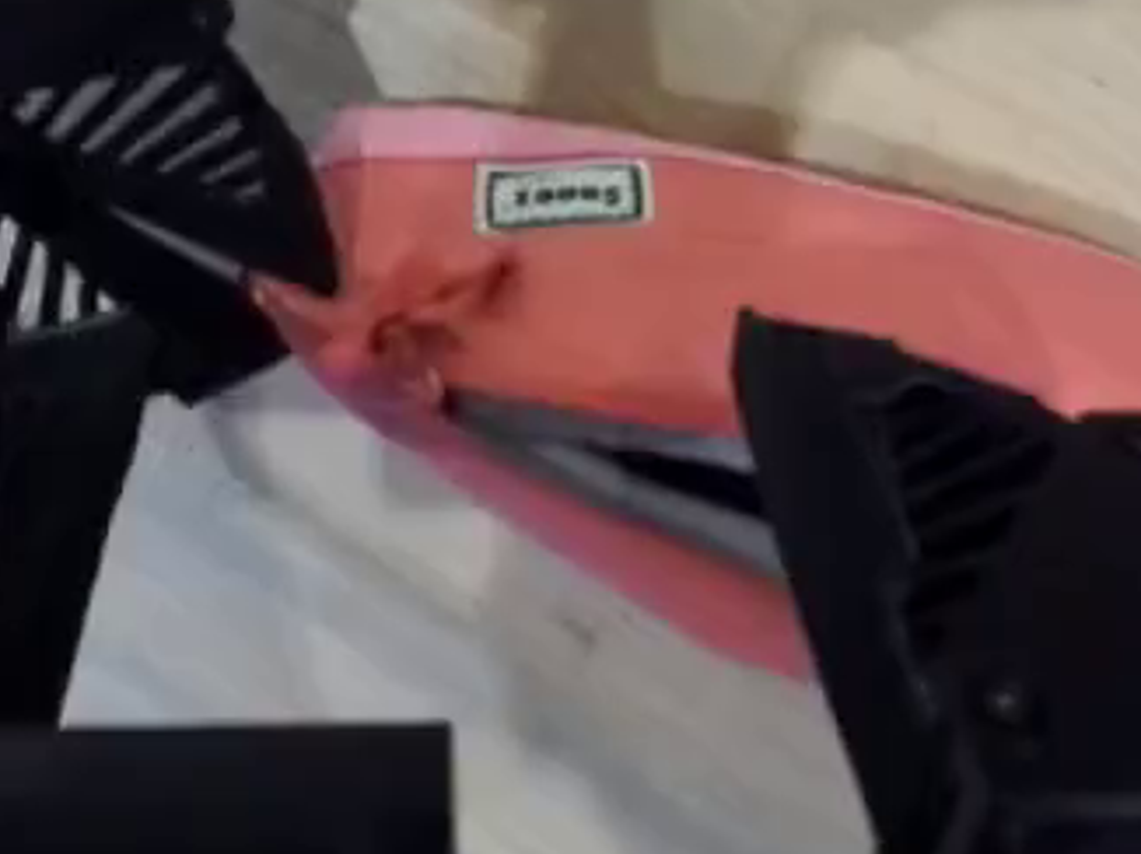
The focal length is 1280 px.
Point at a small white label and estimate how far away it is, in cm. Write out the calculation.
Location: (582, 194)
Edges: (476, 200), (647, 192)
Size in the image = √((647 - 476)² + (200 - 192)²) = 171 px
Physical size ≈ 3.6 cm
Depth = focal length · physical size / size in the image = 1280 · 3.6 / 171 = 26.9 cm
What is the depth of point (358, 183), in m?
0.279
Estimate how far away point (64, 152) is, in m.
0.216
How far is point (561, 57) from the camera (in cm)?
31.2
